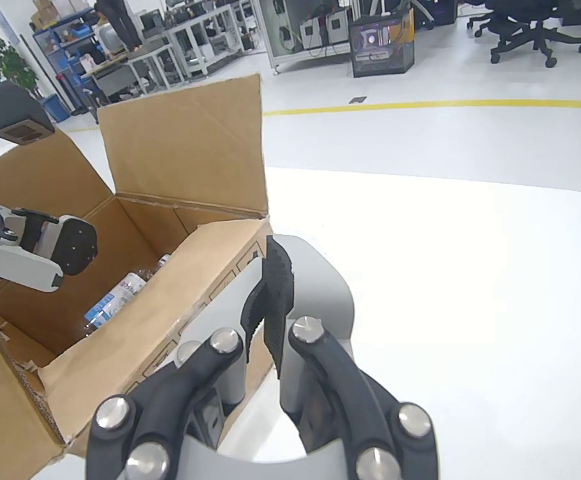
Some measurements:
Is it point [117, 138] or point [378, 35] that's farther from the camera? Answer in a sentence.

Point [378, 35] lies farther out.

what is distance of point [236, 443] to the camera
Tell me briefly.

Roughly 30 centimeters.

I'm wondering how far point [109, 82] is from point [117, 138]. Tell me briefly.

Straight line: 527 centimeters.

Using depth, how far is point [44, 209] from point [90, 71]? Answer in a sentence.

It's about 530 centimeters.

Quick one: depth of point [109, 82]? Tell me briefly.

445 centimeters from the camera.

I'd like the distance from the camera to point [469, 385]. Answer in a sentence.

It's roughly 29 centimeters from the lens.

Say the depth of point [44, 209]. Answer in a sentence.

I'd estimate 35 centimeters.

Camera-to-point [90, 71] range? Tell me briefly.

About 429 centimeters.

